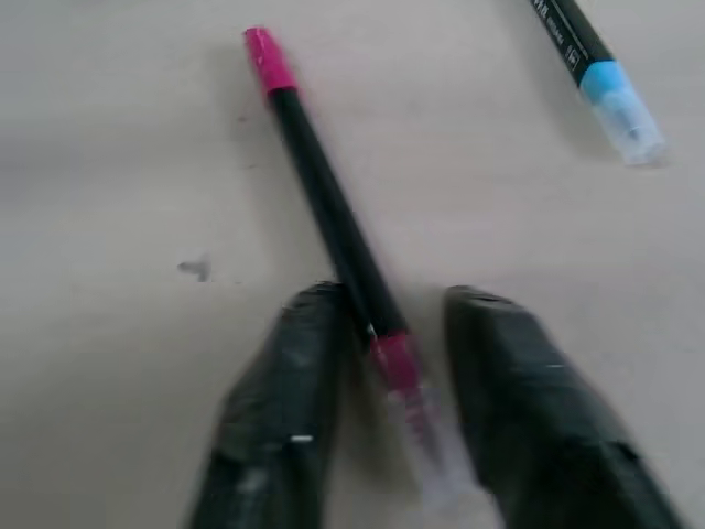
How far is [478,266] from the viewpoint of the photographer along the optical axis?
105mm

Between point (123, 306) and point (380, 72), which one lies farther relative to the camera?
point (380, 72)

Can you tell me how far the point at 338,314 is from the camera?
84 mm

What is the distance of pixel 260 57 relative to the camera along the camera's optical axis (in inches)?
4.89

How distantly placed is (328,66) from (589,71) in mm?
78

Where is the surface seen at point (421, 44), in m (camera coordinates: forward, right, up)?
(0.139, 0.024, 0.071)

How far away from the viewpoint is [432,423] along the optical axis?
84 millimetres

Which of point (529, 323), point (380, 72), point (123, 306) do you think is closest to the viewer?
point (529, 323)

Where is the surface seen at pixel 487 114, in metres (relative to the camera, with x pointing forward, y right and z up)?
(0.125, 0.041, 0.044)

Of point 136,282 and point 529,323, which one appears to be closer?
point 529,323

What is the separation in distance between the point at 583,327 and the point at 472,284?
2.7 cm

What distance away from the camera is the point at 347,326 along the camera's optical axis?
0.299 ft

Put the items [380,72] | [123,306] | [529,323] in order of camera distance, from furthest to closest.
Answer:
[380,72] → [123,306] → [529,323]

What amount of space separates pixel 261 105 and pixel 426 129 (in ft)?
0.16

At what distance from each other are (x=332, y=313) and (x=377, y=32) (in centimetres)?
10.6

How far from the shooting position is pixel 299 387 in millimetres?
61

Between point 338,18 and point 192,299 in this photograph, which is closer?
point 192,299

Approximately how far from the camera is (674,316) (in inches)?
3.98

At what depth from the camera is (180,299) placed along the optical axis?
10.1 cm

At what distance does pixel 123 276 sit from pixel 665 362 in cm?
12.6

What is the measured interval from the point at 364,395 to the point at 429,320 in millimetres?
23

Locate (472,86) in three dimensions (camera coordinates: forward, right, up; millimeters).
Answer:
(130, 38, 53)

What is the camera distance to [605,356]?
0.317ft
